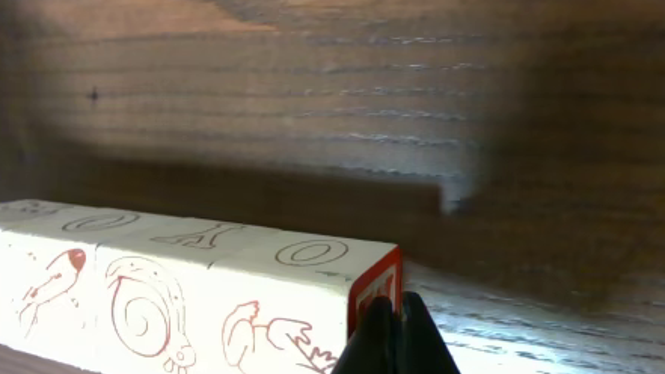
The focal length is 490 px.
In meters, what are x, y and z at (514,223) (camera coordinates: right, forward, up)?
(0.038, 0.098, -0.008)

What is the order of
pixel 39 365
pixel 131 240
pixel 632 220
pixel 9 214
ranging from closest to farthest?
pixel 632 220, pixel 131 240, pixel 9 214, pixel 39 365

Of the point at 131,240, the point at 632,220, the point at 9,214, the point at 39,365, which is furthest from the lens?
the point at 39,365

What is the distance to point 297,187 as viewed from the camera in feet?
0.393

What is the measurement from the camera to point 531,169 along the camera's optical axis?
9.5 centimetres

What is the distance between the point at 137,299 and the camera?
107 mm

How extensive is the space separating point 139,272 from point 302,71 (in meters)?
0.055

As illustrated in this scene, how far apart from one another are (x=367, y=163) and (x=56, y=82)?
0.330 ft

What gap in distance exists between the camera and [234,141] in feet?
0.412

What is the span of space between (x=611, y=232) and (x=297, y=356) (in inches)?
2.52

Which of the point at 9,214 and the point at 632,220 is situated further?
the point at 9,214

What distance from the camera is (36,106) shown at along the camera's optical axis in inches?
6.13

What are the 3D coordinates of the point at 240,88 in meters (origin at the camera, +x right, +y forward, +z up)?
(-0.022, 0.122, 0.024)

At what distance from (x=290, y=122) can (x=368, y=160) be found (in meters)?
0.022

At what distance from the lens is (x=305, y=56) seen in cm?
11.3

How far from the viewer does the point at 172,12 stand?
0.128m

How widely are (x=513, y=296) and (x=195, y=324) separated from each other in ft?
0.213

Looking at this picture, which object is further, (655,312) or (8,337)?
(8,337)

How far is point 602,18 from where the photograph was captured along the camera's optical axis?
8.5 centimetres

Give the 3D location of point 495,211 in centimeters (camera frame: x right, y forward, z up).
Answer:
(3.4, 10.0, -0.5)

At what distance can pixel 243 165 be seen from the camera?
12.6cm

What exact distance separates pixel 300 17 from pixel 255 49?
14 mm

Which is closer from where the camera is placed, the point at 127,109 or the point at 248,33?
the point at 248,33
